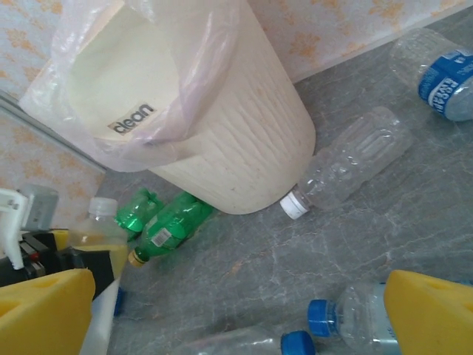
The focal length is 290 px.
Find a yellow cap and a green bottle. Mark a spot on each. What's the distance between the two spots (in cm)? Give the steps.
Yellow cap: pixel (134, 259), depth ≈ 48.2 cm
Green bottle: pixel (174, 225), depth ≈ 46.2 cm
Offset across the image ≈ 9.5 cm
Depth offset = 48.2 − 46.2 = 2.0 cm
Straight-line distance = √(offset across the image² + depth offset²) = √(9.5² + 2.0²) = 9.7 cm
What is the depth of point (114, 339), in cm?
47.0
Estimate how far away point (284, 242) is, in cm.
37.8
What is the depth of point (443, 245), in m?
0.273
